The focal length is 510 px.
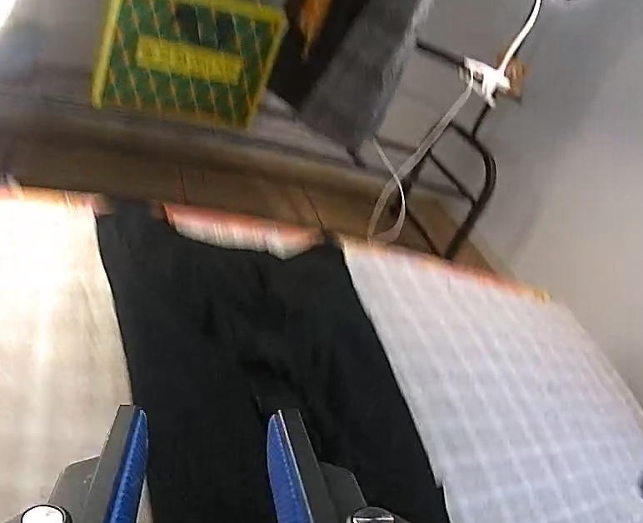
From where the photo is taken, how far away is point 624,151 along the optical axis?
1.442m

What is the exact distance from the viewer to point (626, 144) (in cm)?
143.4

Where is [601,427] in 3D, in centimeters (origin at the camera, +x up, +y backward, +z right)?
(-23.1, -66.7, 43.7)

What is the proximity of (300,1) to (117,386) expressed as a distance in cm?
92.3

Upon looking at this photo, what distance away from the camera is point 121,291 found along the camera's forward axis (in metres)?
0.443

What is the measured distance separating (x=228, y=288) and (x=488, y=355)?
0.374m

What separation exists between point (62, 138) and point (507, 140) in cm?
154.3

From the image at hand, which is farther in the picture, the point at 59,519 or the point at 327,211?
the point at 327,211

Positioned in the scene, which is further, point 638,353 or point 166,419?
point 638,353

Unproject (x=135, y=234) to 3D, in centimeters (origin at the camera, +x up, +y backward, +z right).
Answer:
(3.0, -51.0, -19.2)

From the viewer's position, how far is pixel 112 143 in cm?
132.2

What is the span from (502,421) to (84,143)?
47.77 inches

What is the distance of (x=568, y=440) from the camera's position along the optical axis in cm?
60.6

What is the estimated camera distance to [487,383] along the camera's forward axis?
0.619 m

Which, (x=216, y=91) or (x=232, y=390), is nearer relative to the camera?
(x=232, y=390)

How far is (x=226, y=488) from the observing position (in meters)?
0.336

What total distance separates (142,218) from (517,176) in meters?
1.612

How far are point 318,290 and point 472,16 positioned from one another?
1331 millimetres

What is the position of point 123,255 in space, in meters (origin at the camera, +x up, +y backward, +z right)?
(0.008, -0.481, -0.194)

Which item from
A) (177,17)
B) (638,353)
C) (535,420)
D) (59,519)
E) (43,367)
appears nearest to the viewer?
(59,519)

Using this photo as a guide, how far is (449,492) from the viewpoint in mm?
450

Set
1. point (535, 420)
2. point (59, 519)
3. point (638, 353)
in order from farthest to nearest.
point (638, 353), point (535, 420), point (59, 519)

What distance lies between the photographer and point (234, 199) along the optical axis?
137.1 cm
